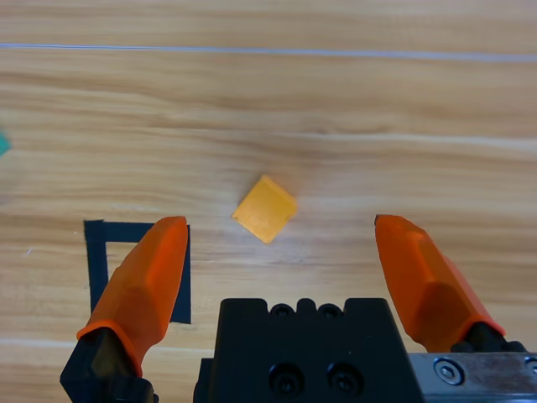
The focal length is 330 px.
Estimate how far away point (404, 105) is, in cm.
28.1
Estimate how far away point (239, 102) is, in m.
0.285
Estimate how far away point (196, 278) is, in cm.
31.8
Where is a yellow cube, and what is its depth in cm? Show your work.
Location: (267, 207)
Endpoints: (250, 230), (283, 189)
Size in pixels = √((283 − 250)² + (230 − 189)²) = 53 px
Actual size ≈ 4.6 cm
Depth = focal length × actual size / size in pixels = 330 × 4.6 / 53 = 28.6 cm
